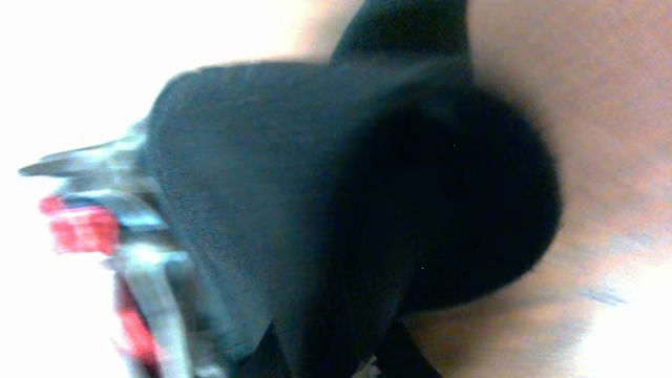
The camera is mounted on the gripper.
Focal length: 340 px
Relative to the camera, point (617, 171) sits at a depth of twelve centimetres.
The estimated distance from point (501, 358) to point (548, 89) is twelve centimetres.
The distance between the camera and point (540, 75) comes out to fourteen centimetres.
The range from the camera to point (636, 89) is twelve centimetres.
Of point (650, 161) and point (537, 311), the one farther from the camera is point (537, 311).
Along the camera's viewing axis, point (548, 89) is thirteen centimetres out.
The depth at point (501, 358) is fifteen centimetres.
